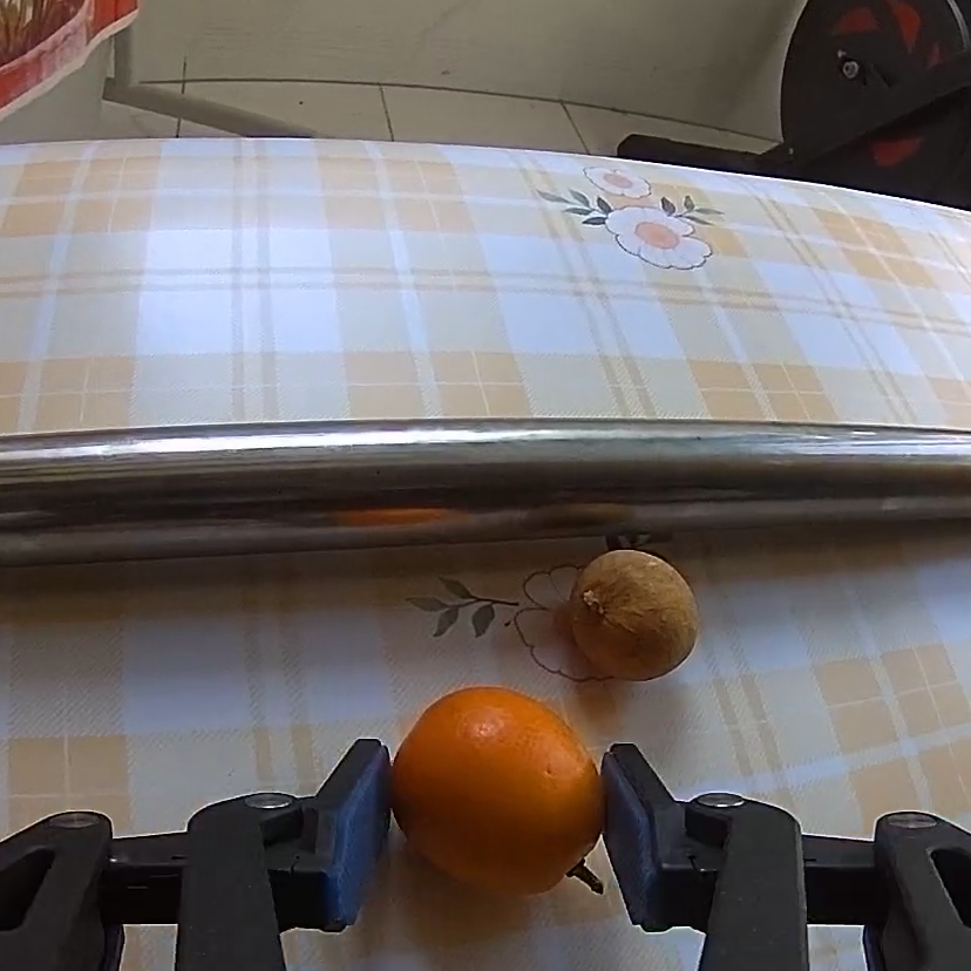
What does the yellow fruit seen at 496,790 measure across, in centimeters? 3.5 centimeters
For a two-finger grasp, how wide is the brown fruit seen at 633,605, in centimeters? 2.8 centimeters
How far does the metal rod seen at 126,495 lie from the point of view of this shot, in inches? 6.5 inches
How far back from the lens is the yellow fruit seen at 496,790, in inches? 5.3 inches
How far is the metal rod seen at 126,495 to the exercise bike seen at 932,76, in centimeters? 107.7 centimeters
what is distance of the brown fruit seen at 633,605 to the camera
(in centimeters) 18.0 centimeters
